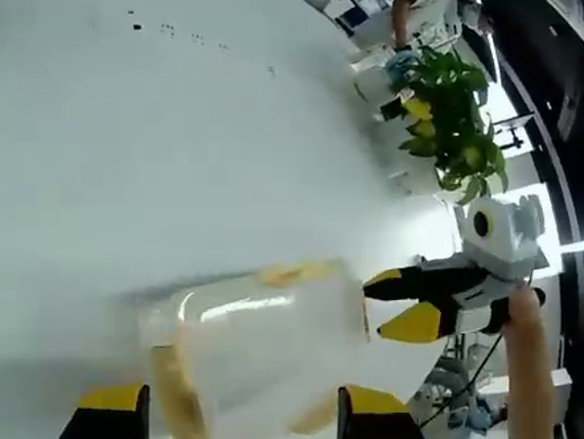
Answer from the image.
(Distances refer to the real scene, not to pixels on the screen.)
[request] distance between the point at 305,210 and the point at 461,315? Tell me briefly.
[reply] Approximately 210 mm.
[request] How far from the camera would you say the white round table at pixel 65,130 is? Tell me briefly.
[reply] I'd estimate 152 mm.
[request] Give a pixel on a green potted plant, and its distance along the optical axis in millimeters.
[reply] 451,117, 467 mm
